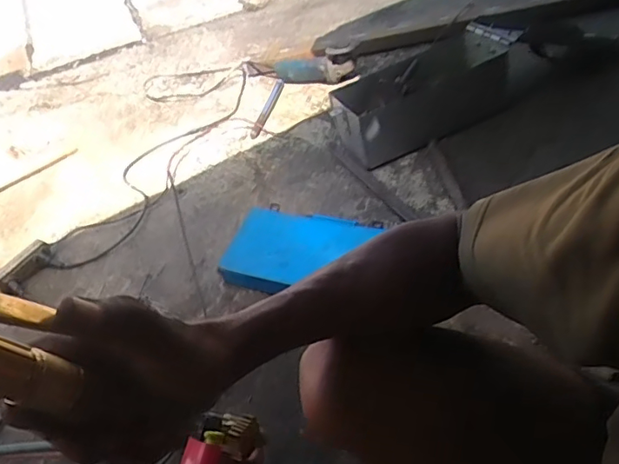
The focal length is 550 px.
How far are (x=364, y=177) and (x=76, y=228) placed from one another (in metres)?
0.615

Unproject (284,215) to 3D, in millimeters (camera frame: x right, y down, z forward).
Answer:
(-44, -30, 987)

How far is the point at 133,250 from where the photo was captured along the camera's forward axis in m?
1.094

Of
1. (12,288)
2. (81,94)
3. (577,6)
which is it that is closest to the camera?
(12,288)

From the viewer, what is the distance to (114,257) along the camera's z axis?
1092mm

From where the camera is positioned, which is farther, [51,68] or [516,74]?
[51,68]

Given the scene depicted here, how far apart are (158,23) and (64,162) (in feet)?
3.265

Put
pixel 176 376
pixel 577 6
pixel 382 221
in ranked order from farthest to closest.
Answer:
1. pixel 577 6
2. pixel 382 221
3. pixel 176 376

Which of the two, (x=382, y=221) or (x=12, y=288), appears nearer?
(x=382, y=221)

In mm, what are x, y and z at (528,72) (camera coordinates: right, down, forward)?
(421, -307, 1065)

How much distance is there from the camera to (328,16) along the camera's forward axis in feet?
6.022

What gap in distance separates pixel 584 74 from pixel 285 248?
26.68 inches

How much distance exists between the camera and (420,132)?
3.579 feet

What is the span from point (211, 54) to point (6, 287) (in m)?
1.054

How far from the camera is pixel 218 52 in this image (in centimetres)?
181.0

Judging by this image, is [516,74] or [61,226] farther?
[61,226]

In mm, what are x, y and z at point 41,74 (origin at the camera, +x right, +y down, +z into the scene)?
(-1035, -609, 2136)

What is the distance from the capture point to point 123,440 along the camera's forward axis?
300 millimetres

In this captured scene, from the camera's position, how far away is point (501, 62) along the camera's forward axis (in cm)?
105.5

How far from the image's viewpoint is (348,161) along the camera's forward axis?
3.654ft

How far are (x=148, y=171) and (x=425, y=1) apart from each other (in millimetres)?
1111

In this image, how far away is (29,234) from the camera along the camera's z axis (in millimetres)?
1238

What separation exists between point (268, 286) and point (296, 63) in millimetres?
779
